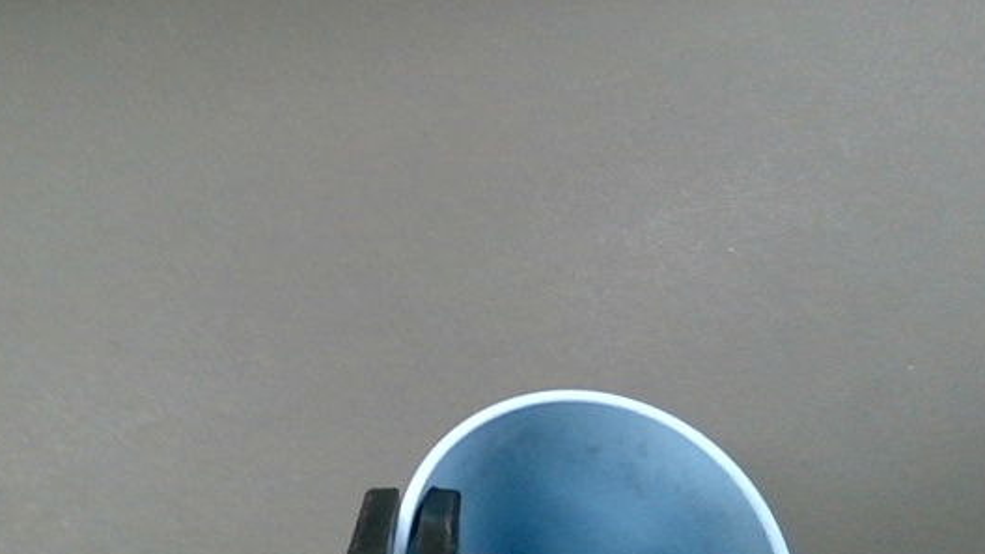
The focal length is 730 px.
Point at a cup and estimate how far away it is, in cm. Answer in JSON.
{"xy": [588, 487], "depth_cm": 18.5}
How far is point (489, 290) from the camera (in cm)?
28.5
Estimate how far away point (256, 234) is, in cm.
28.5
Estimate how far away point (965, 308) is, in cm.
29.9
